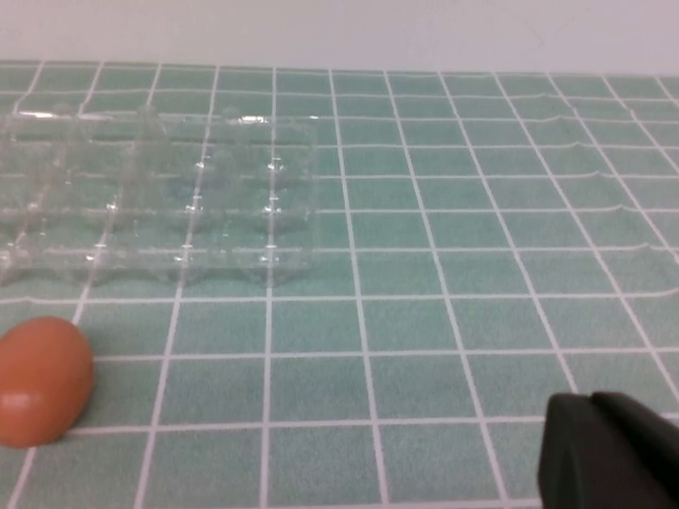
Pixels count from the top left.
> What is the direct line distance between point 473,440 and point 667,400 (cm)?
10.8
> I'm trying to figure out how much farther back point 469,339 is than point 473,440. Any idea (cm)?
4.7
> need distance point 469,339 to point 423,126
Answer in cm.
23.0
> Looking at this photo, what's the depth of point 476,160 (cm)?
48.6
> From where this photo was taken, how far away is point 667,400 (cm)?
32.7
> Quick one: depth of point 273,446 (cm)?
28.9
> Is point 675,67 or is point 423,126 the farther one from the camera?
point 675,67
